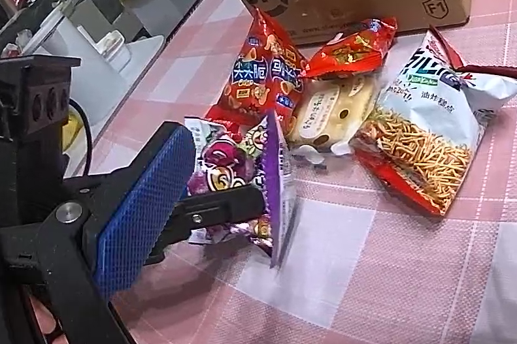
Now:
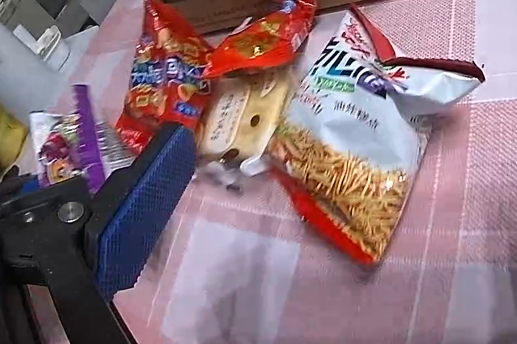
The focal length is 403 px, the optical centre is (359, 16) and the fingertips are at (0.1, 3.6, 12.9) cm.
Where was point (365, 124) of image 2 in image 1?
[443, 108]
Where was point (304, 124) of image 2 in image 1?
[395, 109]
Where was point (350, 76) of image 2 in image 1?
[434, 74]
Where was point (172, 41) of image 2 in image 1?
[277, 45]
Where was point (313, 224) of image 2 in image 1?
[393, 187]
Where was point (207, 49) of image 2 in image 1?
[301, 56]
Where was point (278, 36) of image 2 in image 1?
[370, 47]
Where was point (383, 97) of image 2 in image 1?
[458, 90]
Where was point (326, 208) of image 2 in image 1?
[405, 175]
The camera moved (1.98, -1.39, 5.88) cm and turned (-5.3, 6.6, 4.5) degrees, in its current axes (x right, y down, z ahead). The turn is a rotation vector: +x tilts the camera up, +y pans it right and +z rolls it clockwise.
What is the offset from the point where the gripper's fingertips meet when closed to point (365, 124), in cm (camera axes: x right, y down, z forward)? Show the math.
Match in image 1: (443, 108)
Lens distortion: small
With the camera's turn undone = (443, 108) rotated by (5.3, -6.6, -4.5) degrees = (400, 63)
Shift in y = 63 - 124 = -61 px
Pixels from centre = 63 - 16 = 47 px
Depth = (focal length * move down - pixels from centre * move ahead) / shift = (403 * (-1.39) - 47 * 5.88) / (-61) = (-560.17 - 276.36) / (-61) = -836.53 / (-61) = 13.7 cm
Right of the camera = (x - centre x) * depth / focal length = (365 - 359) * 13.7 / 403 = 0.2 cm
Down from the camera = (y - centre y) * depth / focal length = (124 - 16) * 13.7 / 403 = 3.7 cm
Offset = (right, down, depth) - fingertips = (0.2, 3.7, 13.7) - (0.1, 3.6, 12.9) = (0.1, 0.1, 0.8) cm
Between the fingers? maybe
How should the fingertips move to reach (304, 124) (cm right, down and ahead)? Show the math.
Match in image 1: (395, 109)
Lens distortion: small
With the camera's turn undone = (395, 109) rotated by (5.3, -6.6, -4.5) degrees = (354, 69)
Shift in y = 69 - 124 = -55 px
Pixels from centre = 69 - 16 = 53 px
Depth = (focal length * move down - pixels from centre * move ahead) / shift = (403 * (-1.39) - 53 * 5.88) / (-55) = (-560.17 - 311.64) / (-55) = -871.81 / (-55) = 15.9 cm
Right of the camera = (x - centre x) * depth / focal length = (304 - 359) * 15.9 / 403 = -2.2 cm
Down from the camera = (y - centre y) * depth / focal length = (124 - 16) * 15.9 / 403 = 4.3 cm
Offset = (right, down, depth) - fingertips = (-2.2, 4.3, 15.9) - (0.1, 3.6, 12.9) = (-2.3, 0.7, 3.0) cm
Between the fingers? no
